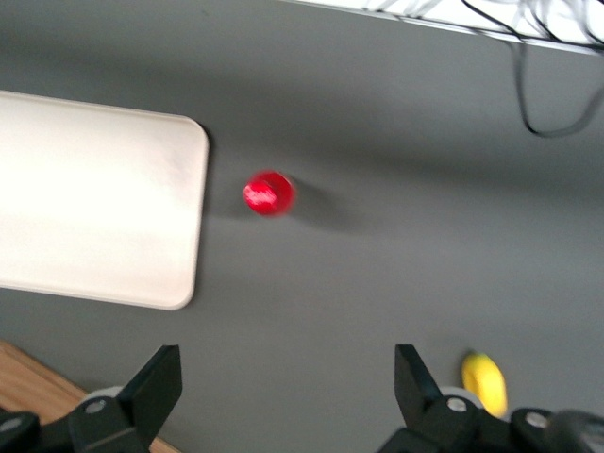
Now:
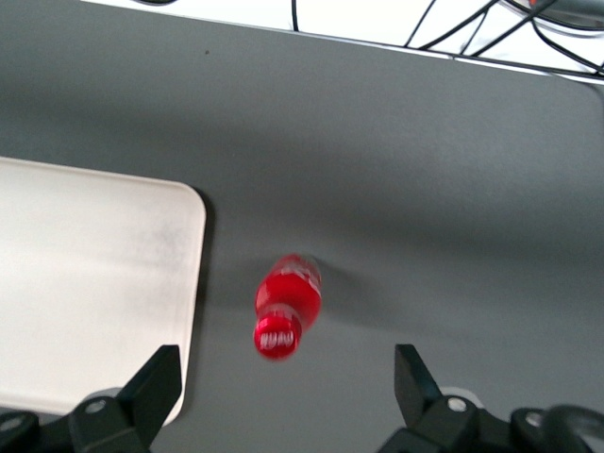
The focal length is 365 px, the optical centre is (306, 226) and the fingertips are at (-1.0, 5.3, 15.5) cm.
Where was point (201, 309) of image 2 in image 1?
[205, 218]
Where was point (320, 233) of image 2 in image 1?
[297, 158]
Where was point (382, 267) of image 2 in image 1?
[346, 185]
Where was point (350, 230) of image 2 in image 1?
[321, 156]
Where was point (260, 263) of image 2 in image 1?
[251, 181]
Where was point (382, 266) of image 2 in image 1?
[346, 184]
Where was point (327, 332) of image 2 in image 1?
[303, 237]
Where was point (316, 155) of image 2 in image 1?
[294, 95]
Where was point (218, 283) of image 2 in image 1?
[218, 197]
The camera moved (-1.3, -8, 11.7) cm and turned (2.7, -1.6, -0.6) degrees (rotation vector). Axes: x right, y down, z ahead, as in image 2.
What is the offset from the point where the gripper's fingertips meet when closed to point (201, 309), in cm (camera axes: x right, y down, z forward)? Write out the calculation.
In image 1: (205, 218)
Lens distortion: small
With the camera's turn undone = (205, 218) rotated by (-2.7, 1.6, 0.6) degrees = (216, 234)
Parallax in y = 234 - 309 = -75 px
Pixels from centre = 234 - 226 = 8 px
Depth = (focal length · move down - pixels from centre · move ahead) / parallax = (365 · (-8) - 8 · 11.7) / (-75) = (-2920 - 93.6) / (-75) = -3013.6 / (-75) = 40.2 cm
Right of the camera = (x - centre x) · depth / focal length = (201 - 306) · 40.2 / 365 = -11.6 cm
Down from the camera = (y - centre y) · depth / focal length = (309 - 226) · 40.2 / 365 = 9.1 cm
Offset = (right, down, depth) - fingertips = (-11.6, 9.1, 40.2) - (-1.0, 5.3, 15.5) = (-10.6, 3.8, 24.7) cm
Between the fingers? no
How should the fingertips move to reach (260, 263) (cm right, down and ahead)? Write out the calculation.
In image 1: (251, 181)
Lens distortion: small
With the camera's turn undone = (251, 181) rotated by (-2.7, 1.6, 0.6) degrees = (262, 198)
Parallax in y = 198 - 263 = -65 px
Pixels from centre = 198 - 226 = -28 px
Depth = (focal length · move down - pixels from centre · move ahead) / parallax = (365 · (-8) - (-28) · 11.7) / (-65) = (-2920 - (-327.6)) / (-65) = -2592.4 / (-65) = 39.9 cm
Right of the camera = (x - centre x) · depth / focal length = (260 - 306) · 39.9 / 365 = -5.0 cm
Down from the camera = (y - centre y) · depth / focal length = (263 - 226) · 39.9 / 365 = 4.0 cm
Offset = (right, down, depth) - fingertips = (-5.0, 4.0, 39.9) - (-1.0, 5.3, 15.5) = (-4.0, -1.3, 24.4) cm
Between the fingers? no
